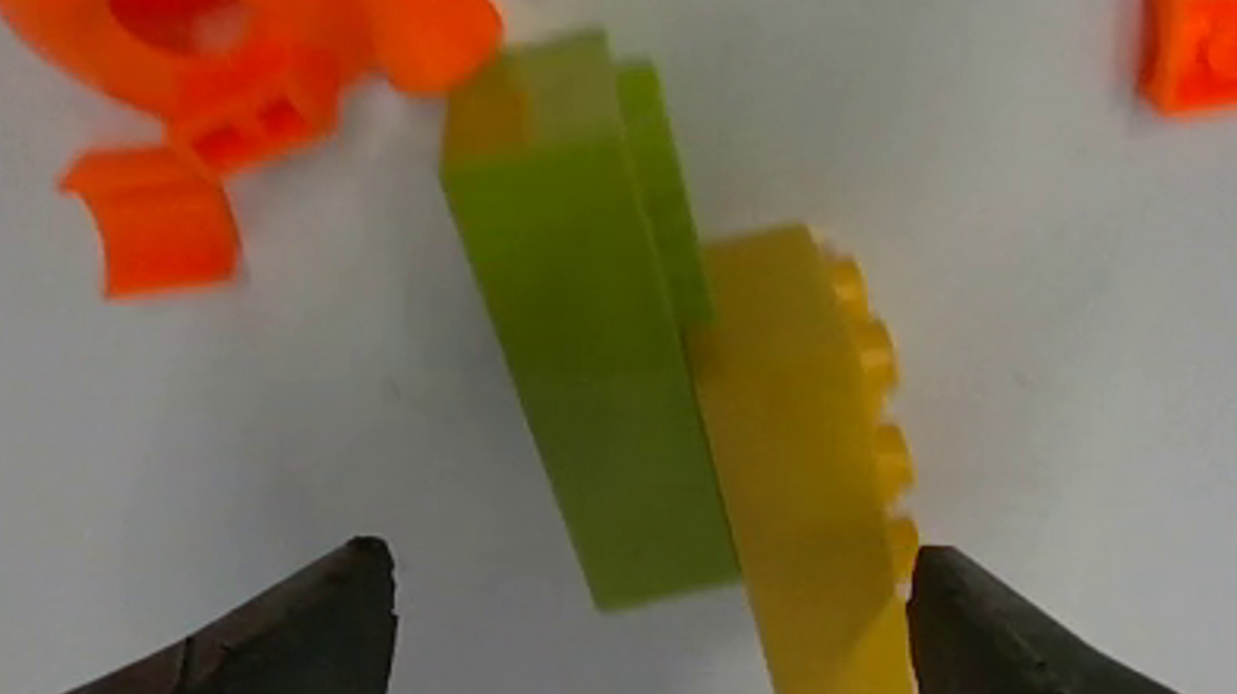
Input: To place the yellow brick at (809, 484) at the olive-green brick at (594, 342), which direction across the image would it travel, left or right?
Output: Left
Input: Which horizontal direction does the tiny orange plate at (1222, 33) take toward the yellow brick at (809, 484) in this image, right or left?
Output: Left
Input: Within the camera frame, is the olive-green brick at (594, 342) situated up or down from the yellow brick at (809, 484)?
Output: Up
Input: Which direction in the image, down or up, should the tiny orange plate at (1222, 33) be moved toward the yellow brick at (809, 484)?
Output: Down
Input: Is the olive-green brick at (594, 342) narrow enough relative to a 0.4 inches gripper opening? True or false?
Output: False
